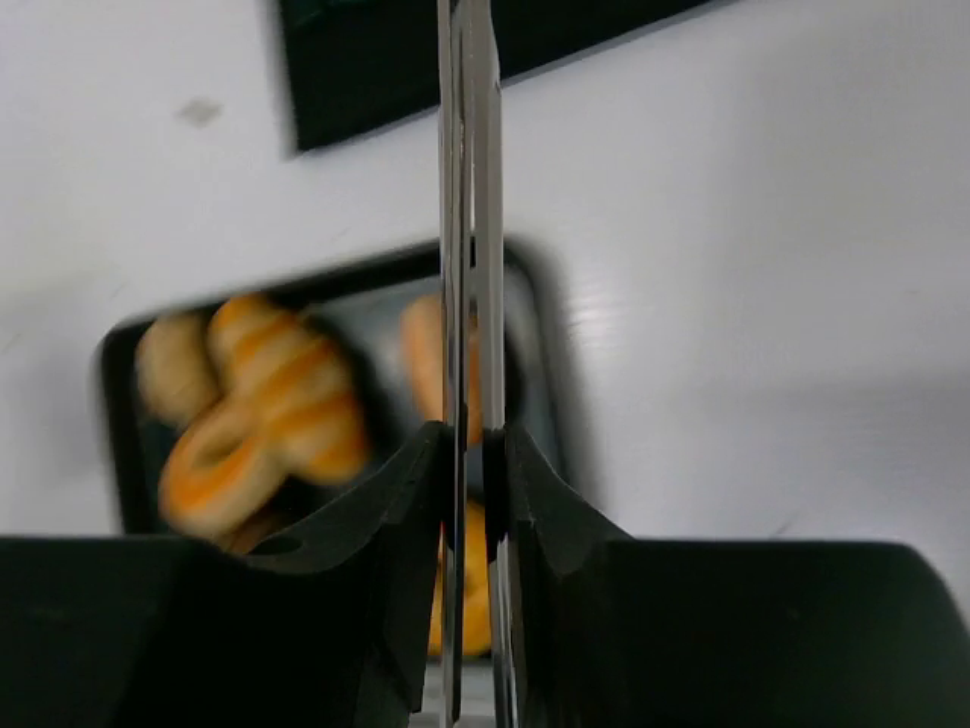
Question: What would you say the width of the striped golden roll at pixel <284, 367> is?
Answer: 2.3 inches

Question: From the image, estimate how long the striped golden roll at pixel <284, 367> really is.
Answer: 5.0 inches

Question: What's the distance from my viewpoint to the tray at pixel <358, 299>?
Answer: 14.6 inches

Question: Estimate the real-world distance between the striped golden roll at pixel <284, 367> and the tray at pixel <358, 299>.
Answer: 2.6 inches

